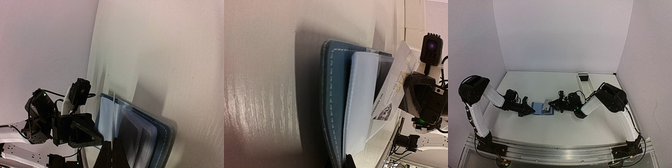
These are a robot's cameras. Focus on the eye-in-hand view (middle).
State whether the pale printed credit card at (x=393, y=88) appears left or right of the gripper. For the pale printed credit card at (x=393, y=88), it's right.
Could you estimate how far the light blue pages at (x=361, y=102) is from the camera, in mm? Somewhere near 86 millimeters.
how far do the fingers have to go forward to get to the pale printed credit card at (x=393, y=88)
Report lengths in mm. Around 60 millimeters forward.
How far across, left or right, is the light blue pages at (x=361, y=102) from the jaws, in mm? I'd say 14 millimeters right.
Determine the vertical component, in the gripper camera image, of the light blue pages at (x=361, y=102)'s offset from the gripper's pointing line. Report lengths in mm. A correction of 45 millimeters up.
